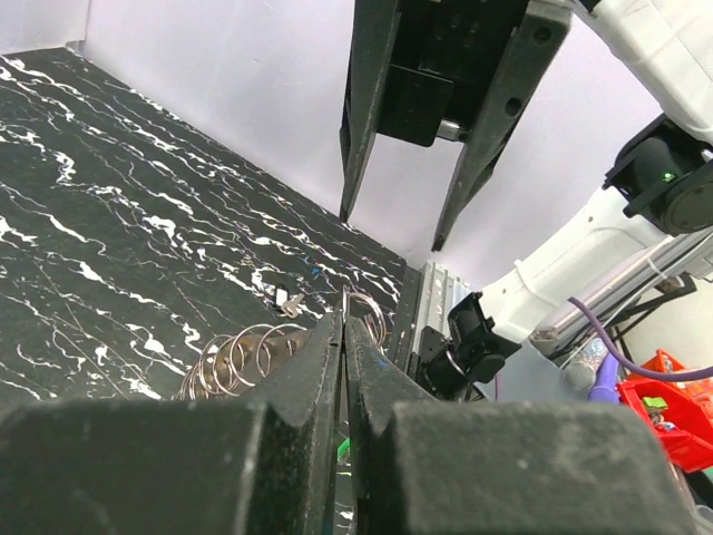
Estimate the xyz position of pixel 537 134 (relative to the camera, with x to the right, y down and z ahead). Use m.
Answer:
(0.298, -0.215, 0.682)

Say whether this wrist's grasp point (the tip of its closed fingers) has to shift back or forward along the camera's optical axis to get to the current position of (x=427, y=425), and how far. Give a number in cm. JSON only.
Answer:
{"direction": "back", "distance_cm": 11.0}

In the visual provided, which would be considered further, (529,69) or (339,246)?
(339,246)

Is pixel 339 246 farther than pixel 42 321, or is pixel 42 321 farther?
pixel 339 246

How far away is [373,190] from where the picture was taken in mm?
786

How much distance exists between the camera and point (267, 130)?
775 mm

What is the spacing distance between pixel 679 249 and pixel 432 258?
0.403 metres

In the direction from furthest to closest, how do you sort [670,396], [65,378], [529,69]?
[670,396]
[65,378]
[529,69]

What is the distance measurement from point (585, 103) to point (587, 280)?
33.0 centimetres

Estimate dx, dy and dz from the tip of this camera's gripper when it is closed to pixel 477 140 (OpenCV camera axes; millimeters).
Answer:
(69, -86, 78)

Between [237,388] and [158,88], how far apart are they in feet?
1.971

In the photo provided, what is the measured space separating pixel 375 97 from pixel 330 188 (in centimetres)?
58.5

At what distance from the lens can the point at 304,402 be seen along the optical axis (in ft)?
0.243

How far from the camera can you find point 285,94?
0.732 meters

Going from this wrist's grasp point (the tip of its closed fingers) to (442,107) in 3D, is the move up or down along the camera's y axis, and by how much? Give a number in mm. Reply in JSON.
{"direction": "up", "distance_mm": 115}

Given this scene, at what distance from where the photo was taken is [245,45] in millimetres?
705

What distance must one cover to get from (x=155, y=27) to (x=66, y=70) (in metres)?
0.159

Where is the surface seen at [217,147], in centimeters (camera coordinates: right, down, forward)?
(-22.7, -21.5, 75.7)

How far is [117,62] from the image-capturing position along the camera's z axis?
0.780 m

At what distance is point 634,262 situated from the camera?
2.458ft

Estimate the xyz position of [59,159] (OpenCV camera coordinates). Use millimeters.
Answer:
(-369, -142, 552)

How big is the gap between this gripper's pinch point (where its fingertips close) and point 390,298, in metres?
0.566

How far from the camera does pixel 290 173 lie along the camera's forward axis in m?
0.801

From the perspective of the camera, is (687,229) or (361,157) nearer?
(361,157)

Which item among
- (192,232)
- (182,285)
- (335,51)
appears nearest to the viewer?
(182,285)

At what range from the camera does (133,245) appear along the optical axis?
20.36 inches

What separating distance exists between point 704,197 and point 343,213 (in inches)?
13.38
